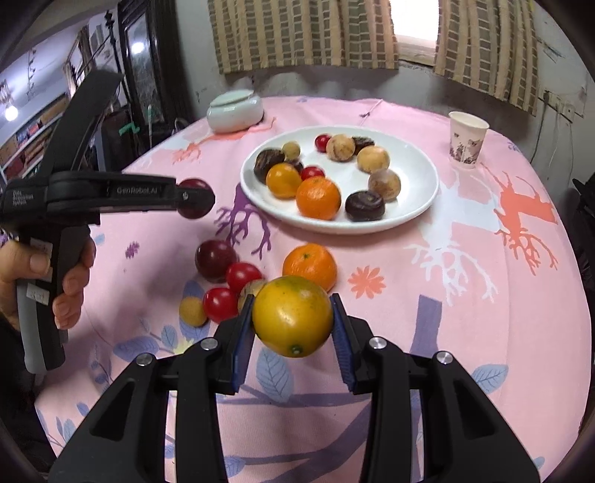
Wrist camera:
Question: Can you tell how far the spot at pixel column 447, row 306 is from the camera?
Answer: 15.9 centimeters

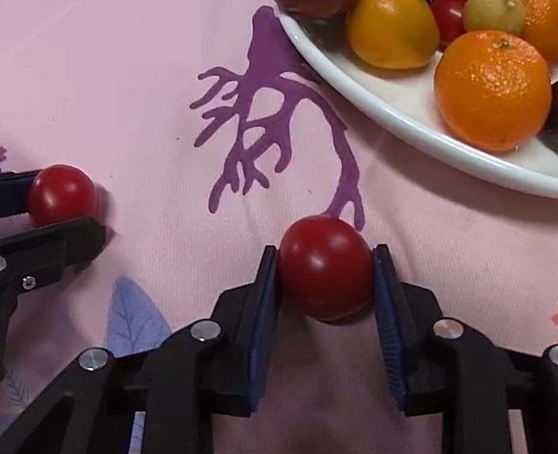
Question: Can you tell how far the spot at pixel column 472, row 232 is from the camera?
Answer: 12.6 centimeters

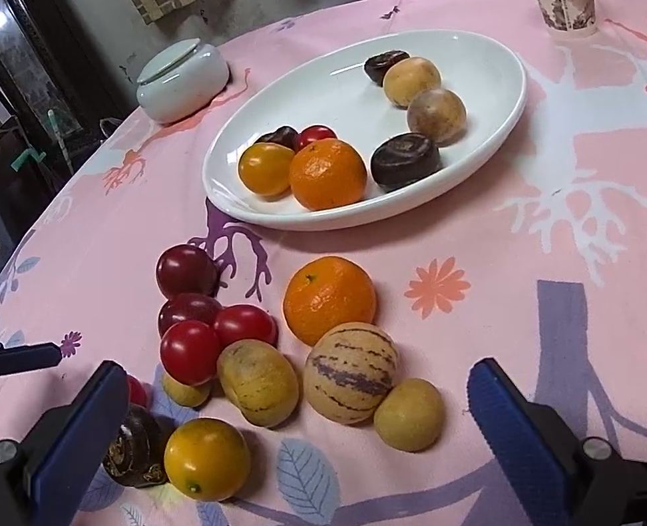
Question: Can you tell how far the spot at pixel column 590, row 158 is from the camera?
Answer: 19.7 centimeters

